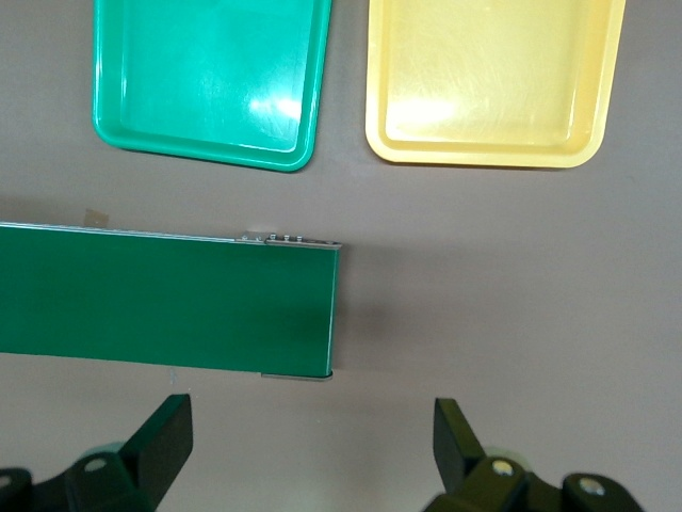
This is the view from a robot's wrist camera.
Operator: what depth is the yellow tray located at (480, 157) at
Use inches. Number only.
Robot: 18.3
Operator: What's the length of the vector from the long dark-green conveyor belt located at (160, 309) to the yellow tray located at (480, 157)? Use inches. Number only.
Robot: 15.7
Operator: Give me the range from the camera to point (396, 303). Use inches. Number only.
Robot: 20.6
Operator: At what distance from the camera does the long dark-green conveyor belt located at (160, 309) appear? Use inches. Number only.
Robot: 18.1
Operator: Check if point (178, 136) is closer to camera than point (71, 458). Return a boolean.
Robot: true
Operator: Please report the distance between the lens and point (563, 34). Use inches. Number only.
Robot: 18.0
Operator: Tell me how far into the scene point (203, 348) sits, measured from the camera. Use inches. Number only.
Robot: 18.4
